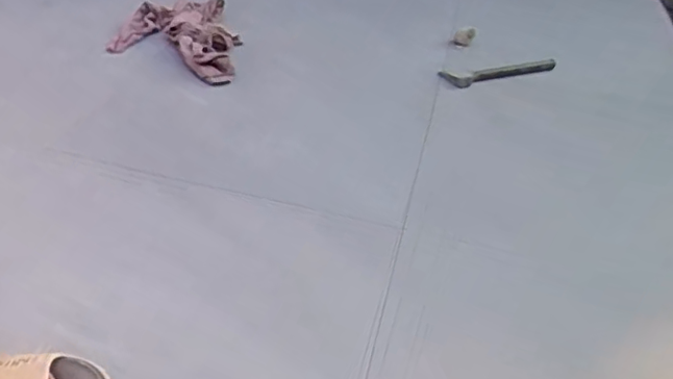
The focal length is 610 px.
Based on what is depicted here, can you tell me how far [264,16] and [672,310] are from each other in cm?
112.6

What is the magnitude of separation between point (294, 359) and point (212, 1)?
3.112ft

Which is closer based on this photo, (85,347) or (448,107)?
(85,347)

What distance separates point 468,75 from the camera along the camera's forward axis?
1283 mm

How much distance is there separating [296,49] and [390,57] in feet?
0.741

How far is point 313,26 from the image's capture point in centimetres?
153.8

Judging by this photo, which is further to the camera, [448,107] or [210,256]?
[448,107]

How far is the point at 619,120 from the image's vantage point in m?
1.236

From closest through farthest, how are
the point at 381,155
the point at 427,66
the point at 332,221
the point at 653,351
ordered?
1. the point at 653,351
2. the point at 332,221
3. the point at 381,155
4. the point at 427,66

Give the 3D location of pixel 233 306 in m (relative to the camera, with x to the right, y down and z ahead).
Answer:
(-0.130, 0.149, 0.769)

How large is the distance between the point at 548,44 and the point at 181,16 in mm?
844

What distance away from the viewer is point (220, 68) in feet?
3.909

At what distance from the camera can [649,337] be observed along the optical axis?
0.796 metres

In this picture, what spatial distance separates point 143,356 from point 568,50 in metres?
1.198

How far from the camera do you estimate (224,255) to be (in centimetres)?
86.1

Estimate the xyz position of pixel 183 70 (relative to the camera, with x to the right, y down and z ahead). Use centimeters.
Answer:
(-31.3, -24.5, 124.1)

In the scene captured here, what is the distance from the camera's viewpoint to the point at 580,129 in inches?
45.93

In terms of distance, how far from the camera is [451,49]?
1.425 metres

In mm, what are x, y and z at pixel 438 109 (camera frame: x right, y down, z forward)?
(206, -162, 1228)

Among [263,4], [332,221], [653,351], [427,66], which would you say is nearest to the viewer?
[653,351]

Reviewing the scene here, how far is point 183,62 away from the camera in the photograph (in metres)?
1.234

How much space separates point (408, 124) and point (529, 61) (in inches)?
14.79

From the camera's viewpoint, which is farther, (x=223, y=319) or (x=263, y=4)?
(x=263, y=4)
